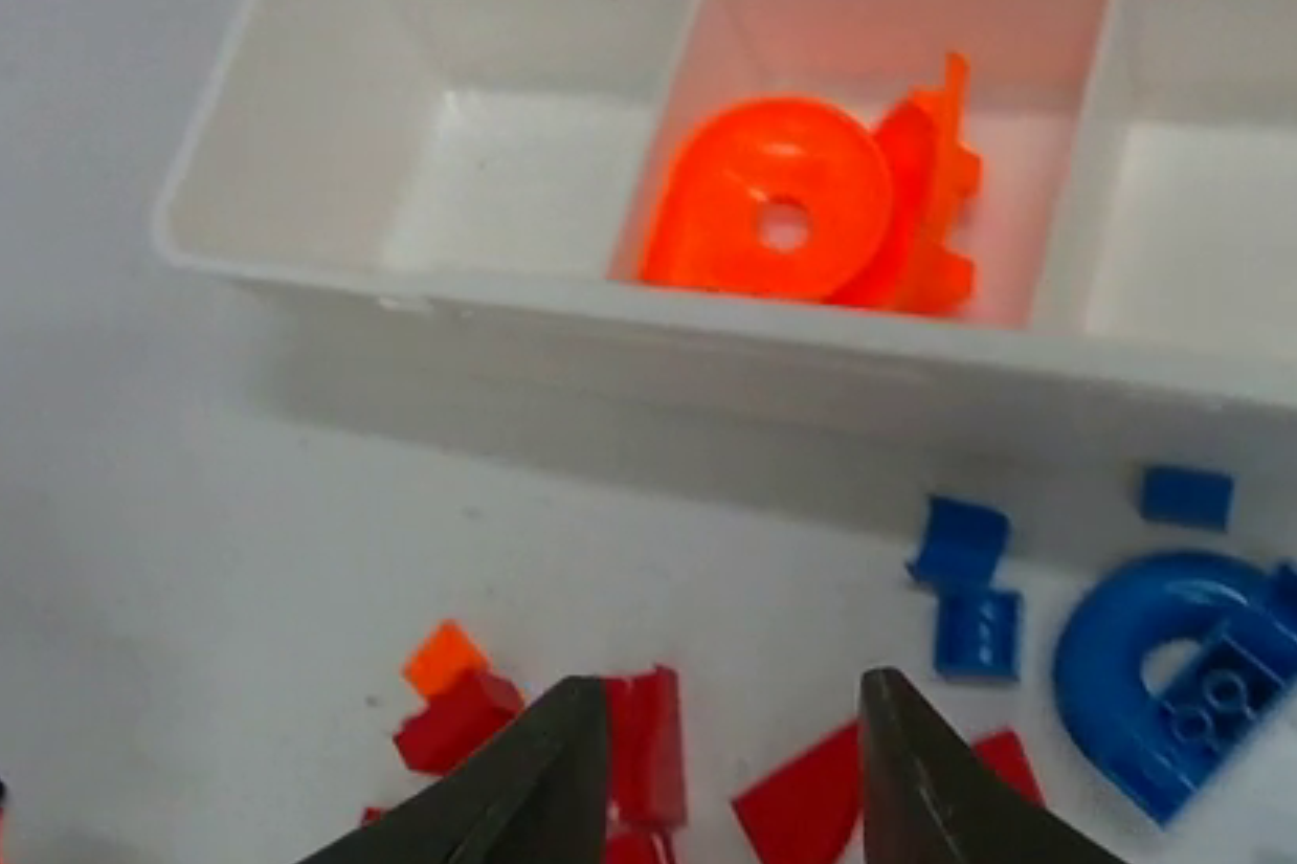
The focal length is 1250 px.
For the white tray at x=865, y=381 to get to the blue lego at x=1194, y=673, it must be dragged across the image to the right.
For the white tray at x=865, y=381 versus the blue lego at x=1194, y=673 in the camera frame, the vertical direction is up.
